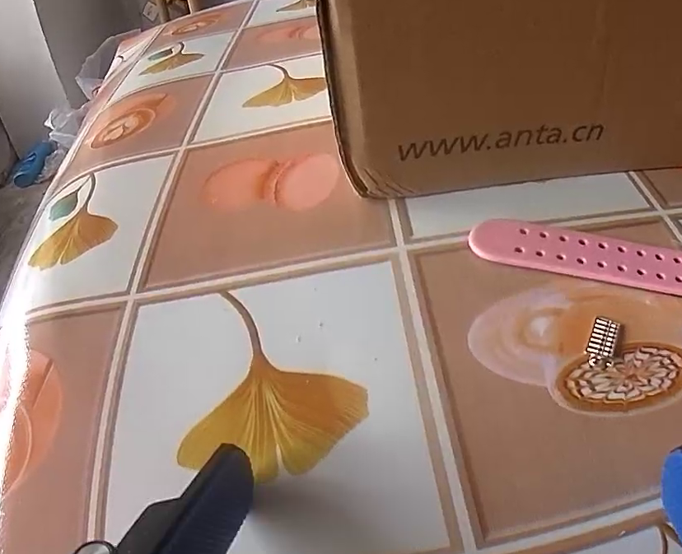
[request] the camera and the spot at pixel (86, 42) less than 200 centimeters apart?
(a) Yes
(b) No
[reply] (a) Yes
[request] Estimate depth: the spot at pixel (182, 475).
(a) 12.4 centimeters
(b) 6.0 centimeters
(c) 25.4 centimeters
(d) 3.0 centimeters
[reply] (a) 12.4 centimeters
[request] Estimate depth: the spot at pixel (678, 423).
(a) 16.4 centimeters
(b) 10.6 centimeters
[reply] (b) 10.6 centimeters
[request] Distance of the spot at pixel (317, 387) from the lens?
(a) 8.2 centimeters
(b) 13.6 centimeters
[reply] (b) 13.6 centimeters
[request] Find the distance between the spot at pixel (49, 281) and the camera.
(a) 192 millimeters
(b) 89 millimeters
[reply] (a) 192 millimeters
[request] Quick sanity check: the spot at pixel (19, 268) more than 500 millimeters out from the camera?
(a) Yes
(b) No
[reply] (b) No
